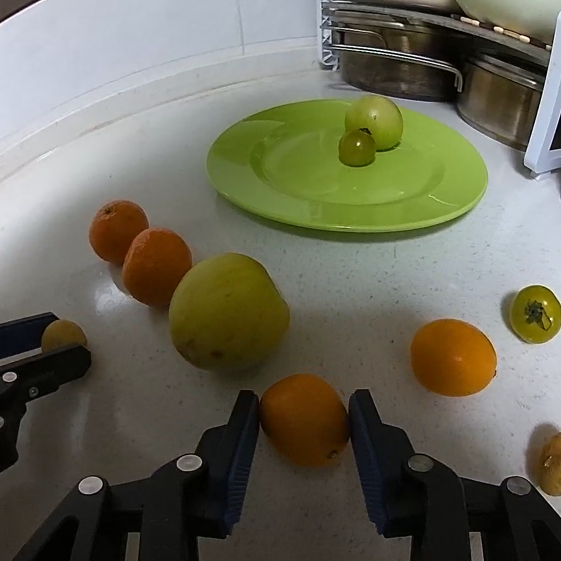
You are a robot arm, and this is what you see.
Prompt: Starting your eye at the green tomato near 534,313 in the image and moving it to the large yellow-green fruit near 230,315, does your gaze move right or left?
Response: left

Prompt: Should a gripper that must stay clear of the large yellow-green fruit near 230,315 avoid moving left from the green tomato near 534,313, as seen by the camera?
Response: yes

